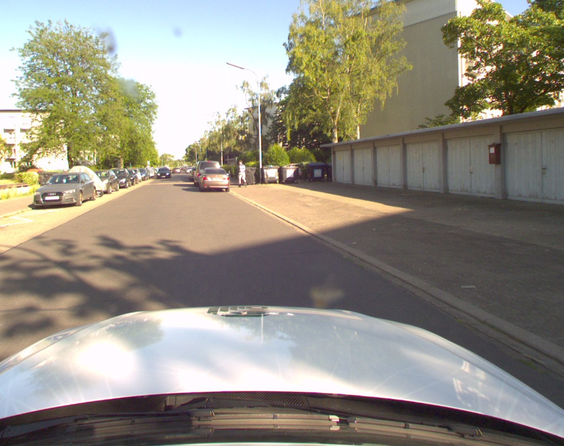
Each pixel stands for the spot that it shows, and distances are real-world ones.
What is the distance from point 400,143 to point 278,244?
13.7m

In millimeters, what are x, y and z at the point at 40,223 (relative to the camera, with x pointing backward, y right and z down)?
(-10276, -7221, 53)

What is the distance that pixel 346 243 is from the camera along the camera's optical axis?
7.75 metres

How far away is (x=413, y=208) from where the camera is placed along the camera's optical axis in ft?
40.6

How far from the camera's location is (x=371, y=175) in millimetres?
22457

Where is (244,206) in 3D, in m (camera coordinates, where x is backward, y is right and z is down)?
(-14.03, -1.50, -0.63)

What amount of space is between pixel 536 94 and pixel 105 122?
3815cm

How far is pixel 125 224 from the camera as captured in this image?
962cm

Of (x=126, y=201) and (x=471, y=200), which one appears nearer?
(x=471, y=200)

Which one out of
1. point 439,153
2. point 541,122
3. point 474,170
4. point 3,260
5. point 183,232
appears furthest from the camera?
point 439,153

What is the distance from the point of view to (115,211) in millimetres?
12496

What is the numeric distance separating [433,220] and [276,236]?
165 inches

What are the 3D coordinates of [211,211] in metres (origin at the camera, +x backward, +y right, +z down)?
(-12.50, -2.46, -0.38)

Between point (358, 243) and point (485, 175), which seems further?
point (485, 175)

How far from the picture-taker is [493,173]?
564 inches

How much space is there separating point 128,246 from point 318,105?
1129 inches

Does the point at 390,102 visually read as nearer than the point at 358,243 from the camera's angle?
No

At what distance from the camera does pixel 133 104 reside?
73244 mm

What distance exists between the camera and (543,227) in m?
8.86

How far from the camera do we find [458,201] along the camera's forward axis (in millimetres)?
14006

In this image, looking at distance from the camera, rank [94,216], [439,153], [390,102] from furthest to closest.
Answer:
[390,102] → [439,153] → [94,216]

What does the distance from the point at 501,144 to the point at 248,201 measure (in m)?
9.64

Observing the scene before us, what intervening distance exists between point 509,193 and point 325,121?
21717 millimetres
